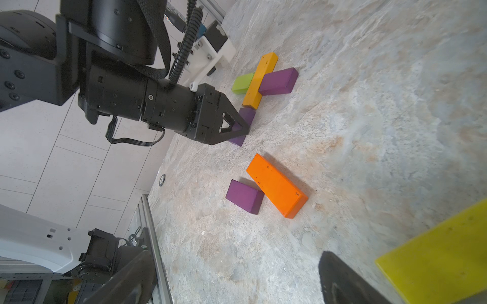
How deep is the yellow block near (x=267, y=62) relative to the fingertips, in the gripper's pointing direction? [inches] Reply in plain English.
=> Close to 10.5 inches.
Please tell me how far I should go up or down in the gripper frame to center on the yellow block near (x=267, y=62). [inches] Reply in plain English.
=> Go 3.9 inches up.
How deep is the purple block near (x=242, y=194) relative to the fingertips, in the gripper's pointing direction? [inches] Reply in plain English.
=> Close to 5.1 inches.
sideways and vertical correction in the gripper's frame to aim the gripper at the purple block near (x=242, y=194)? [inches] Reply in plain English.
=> Shift 0.3 inches right and 2.2 inches down.
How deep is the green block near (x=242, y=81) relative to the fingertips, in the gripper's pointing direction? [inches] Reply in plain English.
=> Close to 12.1 inches.
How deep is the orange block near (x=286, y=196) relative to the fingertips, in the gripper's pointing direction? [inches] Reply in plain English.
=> Close to 3.4 inches.
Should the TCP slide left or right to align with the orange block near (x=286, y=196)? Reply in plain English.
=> The orange block near (x=286, y=196)? right.
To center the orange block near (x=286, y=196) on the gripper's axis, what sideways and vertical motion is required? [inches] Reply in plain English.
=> Go 2.1 inches right and 1.0 inches down.
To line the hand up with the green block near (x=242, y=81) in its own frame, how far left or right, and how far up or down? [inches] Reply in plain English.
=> The gripper should go 0.4 inches right and 2.7 inches up.
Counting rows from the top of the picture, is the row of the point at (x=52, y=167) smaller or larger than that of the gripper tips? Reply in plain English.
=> The row number is smaller for the point at (x=52, y=167).
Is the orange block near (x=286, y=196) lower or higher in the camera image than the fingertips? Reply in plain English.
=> The orange block near (x=286, y=196) is higher in the camera image.
